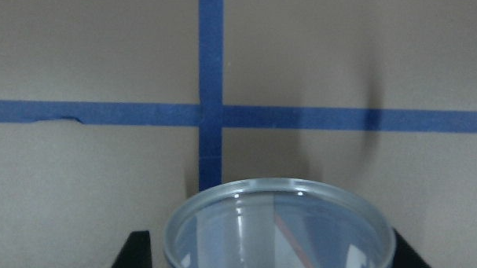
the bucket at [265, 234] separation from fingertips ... 0.003 m
